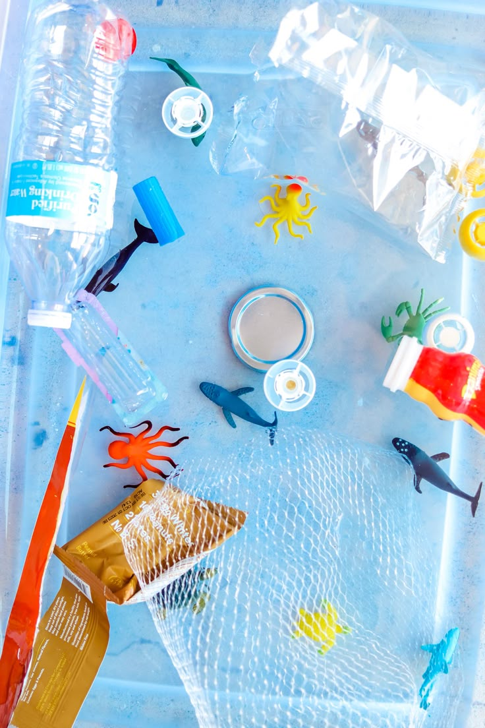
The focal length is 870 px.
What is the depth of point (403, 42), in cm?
64.7
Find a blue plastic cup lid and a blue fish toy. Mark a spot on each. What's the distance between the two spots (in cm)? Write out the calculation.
Blue plastic cup lid: at (158, 210), depth ≈ 64.8 cm
Blue fish toy: at (437, 663), depth ≈ 63.3 cm
Offset in the image plane ≈ 38.8 cm
Depth offset = 64.8 - 63.3 = 1.5 cm
Distance = √(offset in the image plane² + depth offset²) = √(38.8² + 1.5²) = 38.8 cm
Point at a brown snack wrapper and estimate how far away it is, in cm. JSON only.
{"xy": [150, 539], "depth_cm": 63.5}
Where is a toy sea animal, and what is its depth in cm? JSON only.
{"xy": [187, 82], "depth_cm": 65.4}
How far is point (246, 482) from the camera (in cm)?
66.0
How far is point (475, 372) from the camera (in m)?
0.62
